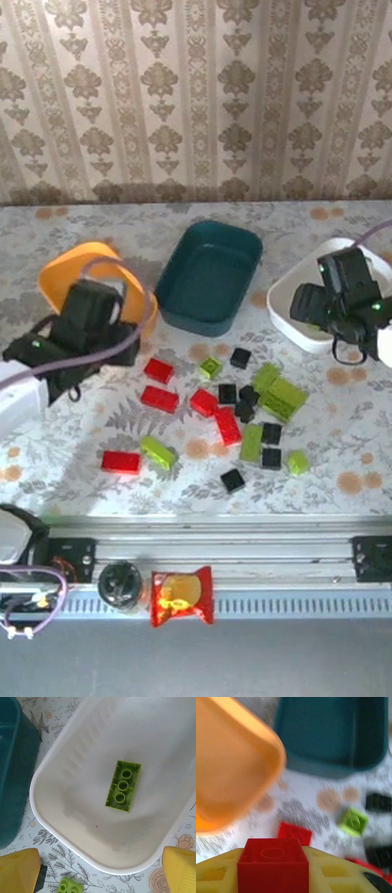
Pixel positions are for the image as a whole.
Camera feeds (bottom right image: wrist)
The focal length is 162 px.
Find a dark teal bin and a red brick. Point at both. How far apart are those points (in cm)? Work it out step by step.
Dark teal bin: pixel (331, 734), depth ≈ 29.8 cm
Red brick: pixel (273, 863), depth ≈ 6.3 cm
Offset across the image ≈ 18.1 cm
Depth offset = 29.8 − 6.3 = 23.5 cm
Total distance = √(offset across the image² + depth offset²) = √(18.1² + 23.5²) = 29.7 cm
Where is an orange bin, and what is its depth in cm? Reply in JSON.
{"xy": [273, 751], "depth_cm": 21.6}
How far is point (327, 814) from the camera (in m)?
0.260
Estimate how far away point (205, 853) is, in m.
0.229
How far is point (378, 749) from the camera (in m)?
0.232
